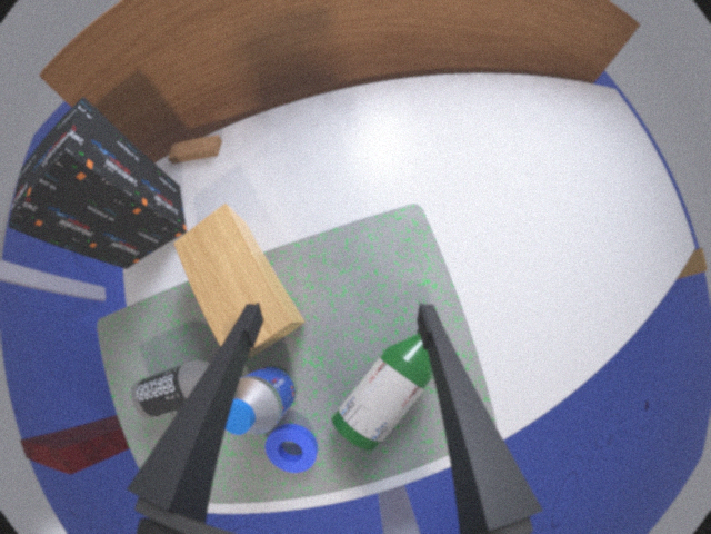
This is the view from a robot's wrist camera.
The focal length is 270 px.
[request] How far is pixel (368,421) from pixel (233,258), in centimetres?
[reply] 22.1 cm
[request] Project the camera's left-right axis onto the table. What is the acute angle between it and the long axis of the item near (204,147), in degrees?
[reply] 0°
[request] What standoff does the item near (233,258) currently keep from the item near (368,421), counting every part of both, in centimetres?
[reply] 9.4 cm
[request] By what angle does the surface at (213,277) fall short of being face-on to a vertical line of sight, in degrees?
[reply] 0°
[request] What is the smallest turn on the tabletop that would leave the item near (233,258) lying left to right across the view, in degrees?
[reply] 56°
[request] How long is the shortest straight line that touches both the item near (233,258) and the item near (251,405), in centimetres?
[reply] 1.9 cm
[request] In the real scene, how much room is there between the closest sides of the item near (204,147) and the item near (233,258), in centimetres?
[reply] 14.4 cm
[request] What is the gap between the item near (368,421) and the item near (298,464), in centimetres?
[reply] 4.5 cm
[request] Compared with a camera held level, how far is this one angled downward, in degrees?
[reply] 78°
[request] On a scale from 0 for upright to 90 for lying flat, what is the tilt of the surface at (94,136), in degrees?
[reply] 0°
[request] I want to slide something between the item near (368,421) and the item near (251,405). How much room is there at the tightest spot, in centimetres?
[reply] 4.9 cm
